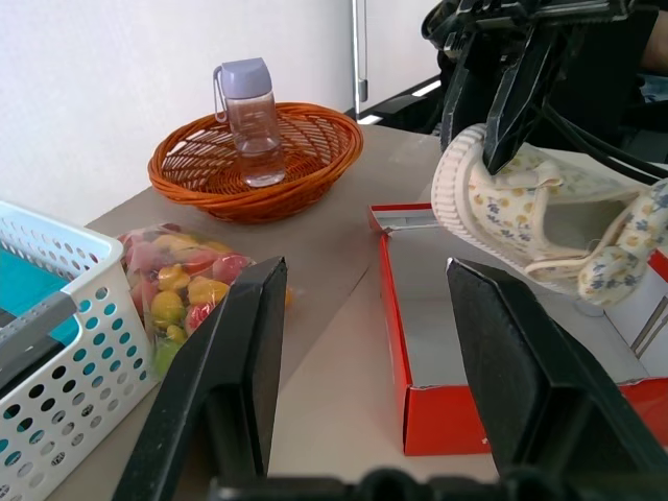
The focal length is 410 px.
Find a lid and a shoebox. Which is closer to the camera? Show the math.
Lid: pixel (244, 80), depth: about 40.0 cm
Shoebox: pixel (432, 390), depth: about 21.1 cm
Depths: 21.1 < 40.0
Answer: shoebox
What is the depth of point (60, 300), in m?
0.218
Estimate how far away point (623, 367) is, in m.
0.289
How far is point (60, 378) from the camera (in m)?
0.239
